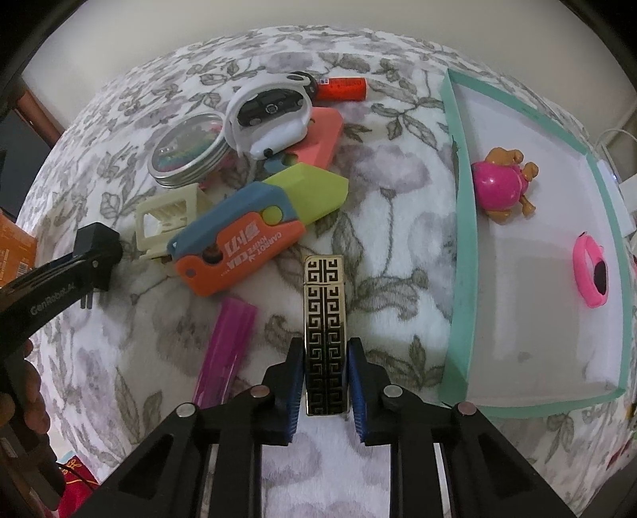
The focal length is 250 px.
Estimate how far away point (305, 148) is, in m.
0.14
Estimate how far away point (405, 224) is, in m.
0.14
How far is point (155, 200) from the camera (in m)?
0.12
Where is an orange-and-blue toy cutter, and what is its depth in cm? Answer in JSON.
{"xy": [266, 216], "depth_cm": 12.1}
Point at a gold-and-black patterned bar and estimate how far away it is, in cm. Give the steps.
Location: (323, 288)
Edge pixels: (305, 335), (346, 334)
Span in the image = √((346 - 305)² + (335 - 334)²) = 41 px
True span ≈ 1.9 cm
Depth = focal length × true span / span in the image = 250 × 1.9 / 41 = 11.6 cm
